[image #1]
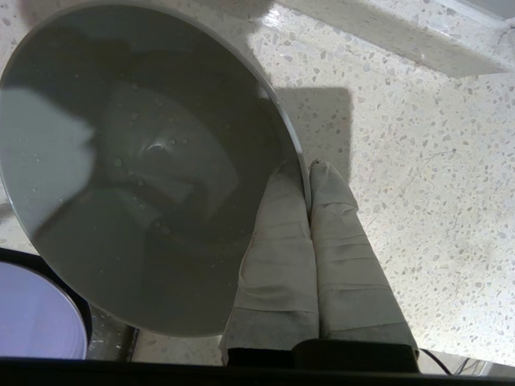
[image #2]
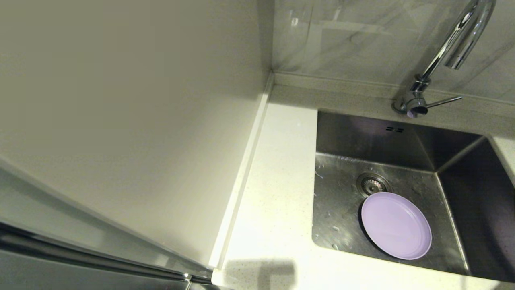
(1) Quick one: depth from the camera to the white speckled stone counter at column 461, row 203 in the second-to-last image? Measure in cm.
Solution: roughly 21.3 centimeters
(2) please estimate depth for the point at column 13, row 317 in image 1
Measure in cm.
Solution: roughly 41.7 centimeters
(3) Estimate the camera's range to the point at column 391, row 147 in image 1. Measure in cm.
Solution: roughly 19.9 centimeters
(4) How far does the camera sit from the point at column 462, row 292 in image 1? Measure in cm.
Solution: roughly 23.0 centimeters
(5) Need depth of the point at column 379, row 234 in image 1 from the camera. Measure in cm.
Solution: roughly 21.3 centimeters
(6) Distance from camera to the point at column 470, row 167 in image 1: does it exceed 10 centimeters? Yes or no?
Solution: yes
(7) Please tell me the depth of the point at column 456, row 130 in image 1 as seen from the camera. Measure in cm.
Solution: roughly 20.0 centimeters
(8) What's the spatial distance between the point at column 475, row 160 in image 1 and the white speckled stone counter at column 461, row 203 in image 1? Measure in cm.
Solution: roughly 2.8 centimeters
